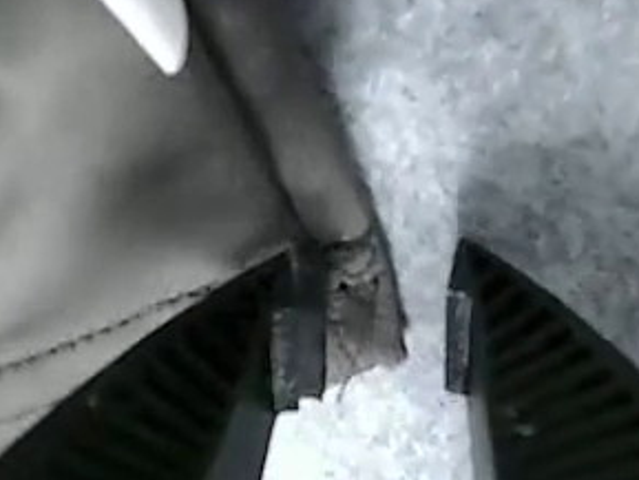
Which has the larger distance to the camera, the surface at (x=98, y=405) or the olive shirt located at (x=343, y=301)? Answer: olive shirt located at (x=343, y=301)
